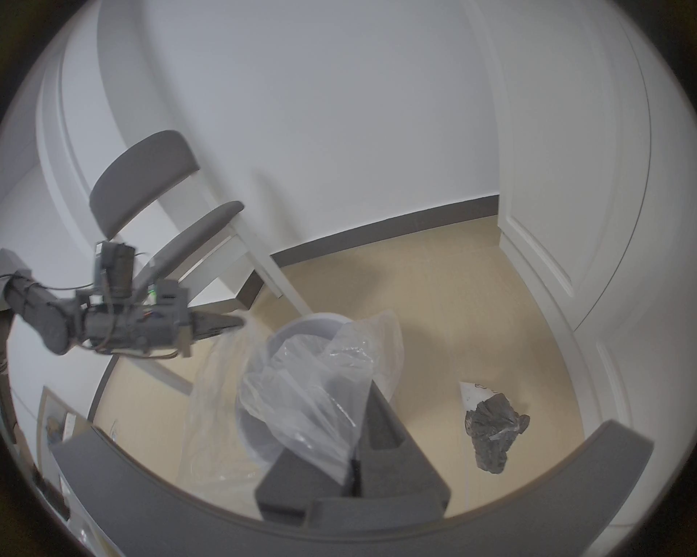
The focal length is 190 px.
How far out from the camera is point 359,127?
522mm

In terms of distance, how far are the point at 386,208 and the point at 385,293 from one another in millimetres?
357

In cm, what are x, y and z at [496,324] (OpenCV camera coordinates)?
(36.4, 11.2, 38.4)

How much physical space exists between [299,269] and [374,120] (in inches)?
27.96

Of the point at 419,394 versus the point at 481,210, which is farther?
the point at 481,210

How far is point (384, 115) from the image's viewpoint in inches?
19.11

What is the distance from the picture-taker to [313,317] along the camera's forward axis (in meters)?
0.302

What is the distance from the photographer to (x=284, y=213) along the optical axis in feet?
2.584

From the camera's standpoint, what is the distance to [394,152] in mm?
569

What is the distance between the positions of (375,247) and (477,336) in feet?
1.768

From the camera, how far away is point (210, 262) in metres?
0.291

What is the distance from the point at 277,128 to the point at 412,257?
2.260 ft

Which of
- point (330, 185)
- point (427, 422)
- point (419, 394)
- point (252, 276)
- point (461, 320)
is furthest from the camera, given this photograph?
point (252, 276)

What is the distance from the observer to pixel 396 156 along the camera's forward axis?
57.8cm

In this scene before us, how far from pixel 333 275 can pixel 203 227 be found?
55.3cm

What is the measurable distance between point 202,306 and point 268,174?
2.592 feet

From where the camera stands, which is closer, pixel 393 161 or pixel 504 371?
pixel 504 371

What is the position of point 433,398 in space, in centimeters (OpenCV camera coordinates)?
(18.0, 25.1, 33.4)

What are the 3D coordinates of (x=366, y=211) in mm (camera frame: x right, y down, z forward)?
(71, -279, 748)

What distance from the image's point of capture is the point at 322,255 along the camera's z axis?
922 millimetres

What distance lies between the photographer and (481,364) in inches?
13.34

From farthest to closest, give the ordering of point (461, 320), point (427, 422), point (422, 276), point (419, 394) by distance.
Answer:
point (422, 276) > point (461, 320) > point (419, 394) > point (427, 422)

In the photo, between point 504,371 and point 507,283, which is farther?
point 507,283
